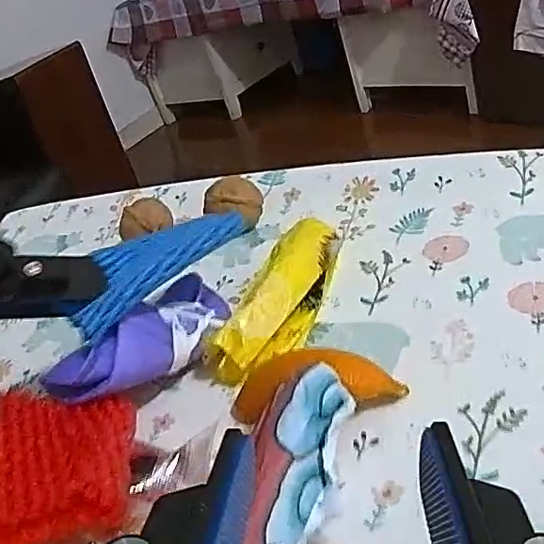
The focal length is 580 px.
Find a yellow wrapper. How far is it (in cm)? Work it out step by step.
Location: (277, 305)
Endpoints: (247, 285), (312, 331)
Size in pixels = sqrt((312 - 247)^2 + (331 - 285)^2) = 80 px
Physical size: about 3.5 cm
Distance = focal length * physical size / size in pixels = 580 * 3.5 / 80 = 25.4 cm
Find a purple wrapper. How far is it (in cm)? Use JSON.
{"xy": [145, 347], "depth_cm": 22.8}
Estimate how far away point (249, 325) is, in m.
0.24
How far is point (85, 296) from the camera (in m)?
0.22
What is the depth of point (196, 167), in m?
1.76
